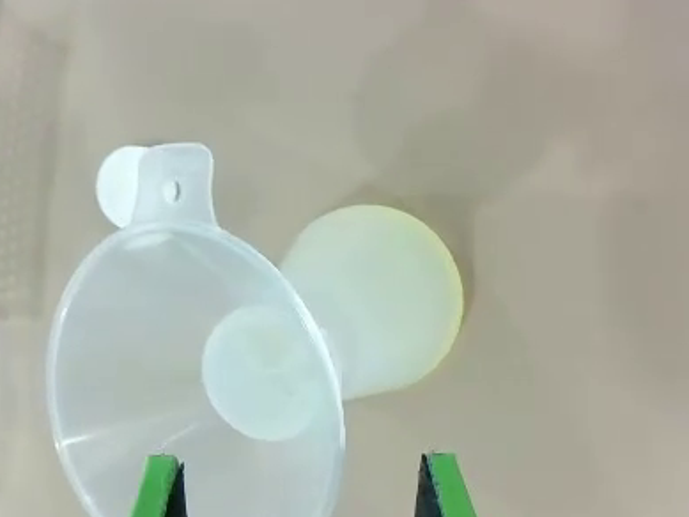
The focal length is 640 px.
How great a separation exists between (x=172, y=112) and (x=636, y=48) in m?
0.272

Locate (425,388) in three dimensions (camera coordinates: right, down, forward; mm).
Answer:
(47, 73, 357)

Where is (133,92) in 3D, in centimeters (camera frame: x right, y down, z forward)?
(-13.2, -10.8, 38.8)

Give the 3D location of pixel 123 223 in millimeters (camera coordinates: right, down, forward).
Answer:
(-140, -23, 392)

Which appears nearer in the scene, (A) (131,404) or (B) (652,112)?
(A) (131,404)

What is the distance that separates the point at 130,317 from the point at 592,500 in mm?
288

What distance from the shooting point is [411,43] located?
0.341 metres

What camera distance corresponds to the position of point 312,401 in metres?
0.200

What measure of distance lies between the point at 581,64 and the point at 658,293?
0.127 metres

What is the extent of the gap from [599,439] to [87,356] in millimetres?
281

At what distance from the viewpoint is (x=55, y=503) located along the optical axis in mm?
442

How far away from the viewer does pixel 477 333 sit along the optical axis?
0.348m

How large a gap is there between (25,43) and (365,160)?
264mm

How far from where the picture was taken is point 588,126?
0.322 m

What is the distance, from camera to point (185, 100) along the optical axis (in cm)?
37.8

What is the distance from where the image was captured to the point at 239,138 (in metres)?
0.372

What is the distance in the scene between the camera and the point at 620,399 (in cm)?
33.0

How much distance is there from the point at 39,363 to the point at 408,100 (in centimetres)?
31.6

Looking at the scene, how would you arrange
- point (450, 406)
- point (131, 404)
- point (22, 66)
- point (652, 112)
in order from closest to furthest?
point (131, 404) → point (652, 112) → point (450, 406) → point (22, 66)

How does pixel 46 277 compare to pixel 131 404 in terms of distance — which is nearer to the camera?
pixel 131 404

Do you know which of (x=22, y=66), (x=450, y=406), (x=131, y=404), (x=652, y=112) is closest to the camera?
(x=131, y=404)

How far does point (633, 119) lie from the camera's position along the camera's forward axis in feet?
1.033

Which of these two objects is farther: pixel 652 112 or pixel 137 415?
pixel 652 112
